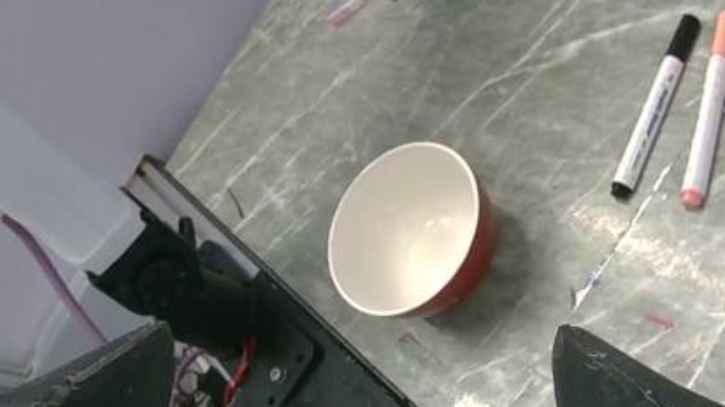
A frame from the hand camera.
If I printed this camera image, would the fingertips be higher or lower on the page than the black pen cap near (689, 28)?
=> The fingertips are lower in the camera image.
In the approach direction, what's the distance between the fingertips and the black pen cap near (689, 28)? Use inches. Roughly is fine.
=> 12 in from the fingertips.
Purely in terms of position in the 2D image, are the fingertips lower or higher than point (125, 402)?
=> In the 2D image, the fingertips appear higher than point (125, 402).
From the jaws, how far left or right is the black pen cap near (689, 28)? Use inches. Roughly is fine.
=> I'd say 8 in to the right.
